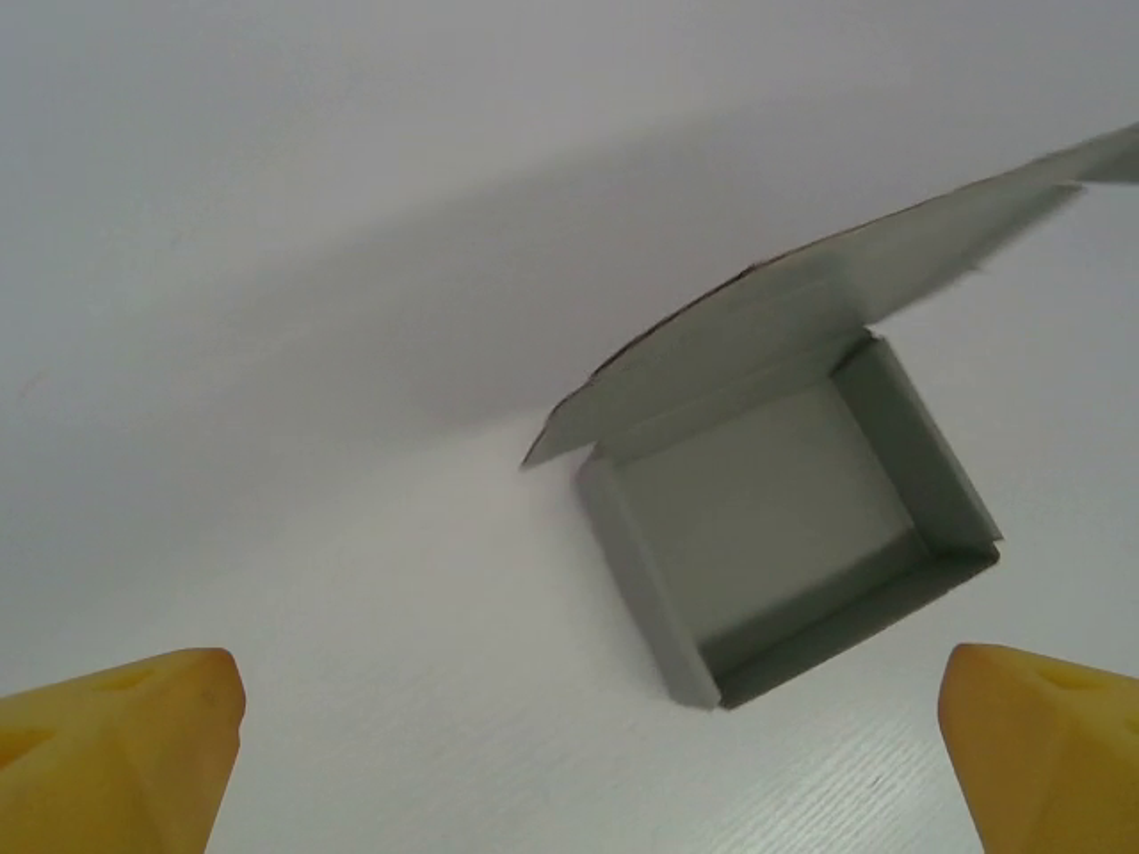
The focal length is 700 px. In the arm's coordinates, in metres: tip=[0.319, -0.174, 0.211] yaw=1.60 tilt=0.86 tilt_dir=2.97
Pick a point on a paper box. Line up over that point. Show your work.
Paper box: pixel (782, 532)
Going straight down, the gripper lands at: (466, 695)
Offset right in the image ≈ 0.140 m
Offset up in the image ≈ 0.071 m
Image right, in the arm's axes = (cos(yaw), sin(yaw)) = (cos(1.60), sin(1.60)) = (-0.029, 1.000)
Image up, in the arm's axes = (-sin(yaw), cos(yaw)) = (-1.000, -0.029)
Move = offset right · image right + offset up · image up = 0.140 · (-0.029, 1.000) + 0.071 · (-1.000, -0.029) = (-0.075, 0.138) m
Goal = tip + move = (0.319, -0.174) + (-0.075, 0.138) = (0.244, -0.036) m
Length of the move = √((-0.075)² + 0.138²) = 0.157 m
Lined up to begin with (within 0.02 m)? 0.157 ≥ 0.02, so no
